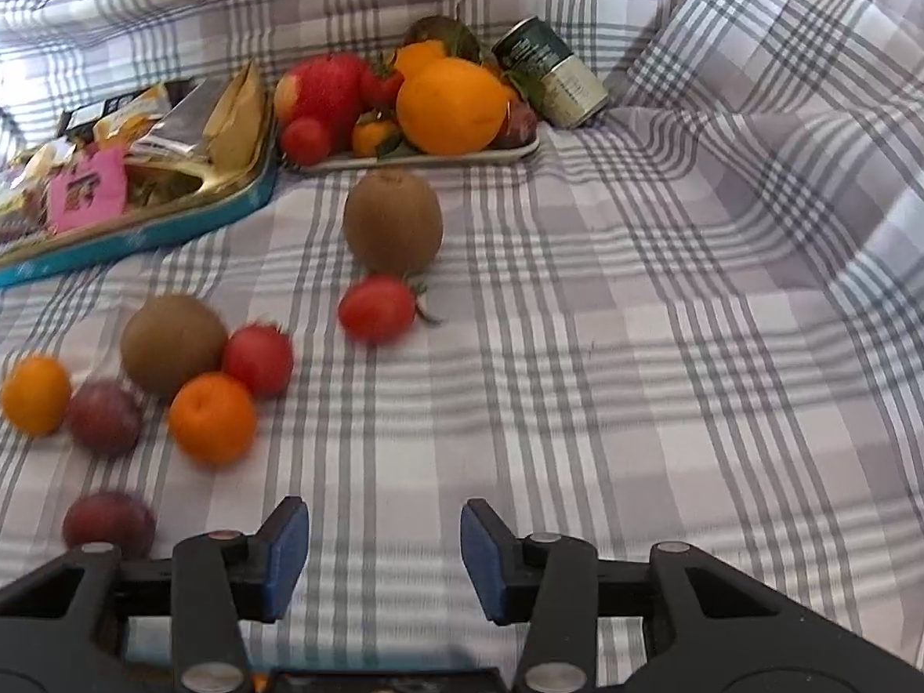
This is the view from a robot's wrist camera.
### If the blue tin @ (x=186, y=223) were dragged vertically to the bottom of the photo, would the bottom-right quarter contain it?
no

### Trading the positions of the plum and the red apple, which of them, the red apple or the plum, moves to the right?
the plum

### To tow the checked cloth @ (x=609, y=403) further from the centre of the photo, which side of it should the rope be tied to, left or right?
right

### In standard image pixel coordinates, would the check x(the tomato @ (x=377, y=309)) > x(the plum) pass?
yes

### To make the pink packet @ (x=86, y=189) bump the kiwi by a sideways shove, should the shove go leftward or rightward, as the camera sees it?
rightward

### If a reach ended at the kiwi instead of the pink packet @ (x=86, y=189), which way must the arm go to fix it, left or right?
left

